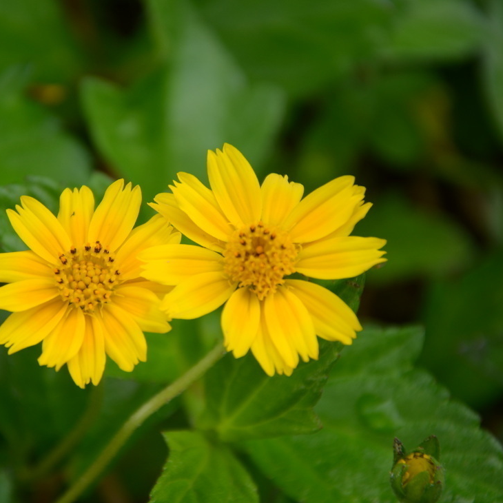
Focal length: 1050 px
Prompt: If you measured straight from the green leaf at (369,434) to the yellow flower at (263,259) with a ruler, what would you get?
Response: around 3.3 cm

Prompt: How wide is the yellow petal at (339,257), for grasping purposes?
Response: around 0.5 cm

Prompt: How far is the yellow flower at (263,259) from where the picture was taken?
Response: around 12.6 cm

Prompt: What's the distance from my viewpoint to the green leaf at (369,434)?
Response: around 14.3 cm

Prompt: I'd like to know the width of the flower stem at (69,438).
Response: around 0.2 cm

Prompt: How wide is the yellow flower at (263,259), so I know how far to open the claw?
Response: around 2.9 cm

